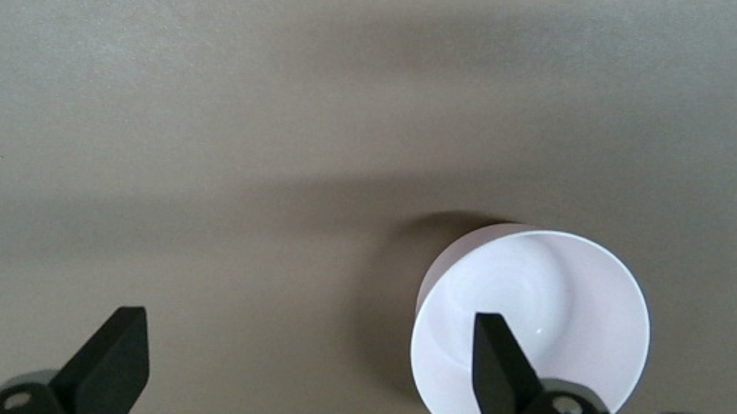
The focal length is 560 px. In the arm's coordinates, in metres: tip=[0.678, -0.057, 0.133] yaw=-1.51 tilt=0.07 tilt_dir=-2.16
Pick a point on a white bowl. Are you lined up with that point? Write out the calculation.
White bowl: at (572, 303)
Going straight down, the gripper lands at: (312, 216)
Error right in the picture ≈ 0.147 m
Error up in the picture ≈ -0.056 m
Picture right, in the arm's axes = (cos(yaw), sin(yaw)) = (cos(-1.51), sin(-1.51)) = (0.061, -0.998)
Picture up, in the arm's axes = (-sin(yaw), cos(yaw)) = (0.998, 0.061)
Move = error right × picture right + error up × picture up = 0.147 × (0.061, -0.998) + (-0.056) × (0.998, 0.061) = (-0.047, -0.150) m
Target = tip + move = (0.678, -0.057) + (-0.047, -0.150) = (0.631, -0.207) m
Distance to move = √((-0.047)² + (-0.150)²) = 0.157 m
Lined up (within 0.02 m)? 0.157 ≥ 0.02, so no
